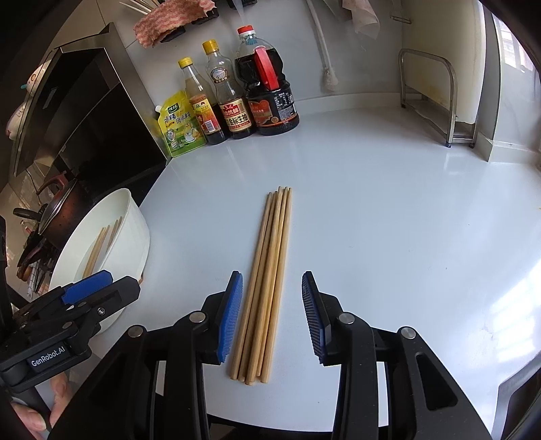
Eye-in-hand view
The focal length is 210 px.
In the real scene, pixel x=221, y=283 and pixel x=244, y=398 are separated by 0.13 m, point to point.
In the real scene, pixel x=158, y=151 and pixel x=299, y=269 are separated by 0.53 m, point to point.
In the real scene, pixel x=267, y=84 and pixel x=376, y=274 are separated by 0.39 m, point to point.
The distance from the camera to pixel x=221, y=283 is 0.23 m.
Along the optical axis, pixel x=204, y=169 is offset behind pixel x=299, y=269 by 0.21 m.
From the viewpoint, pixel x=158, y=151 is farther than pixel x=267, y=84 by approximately 0.16 m.
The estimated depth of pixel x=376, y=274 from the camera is 0.18 m.
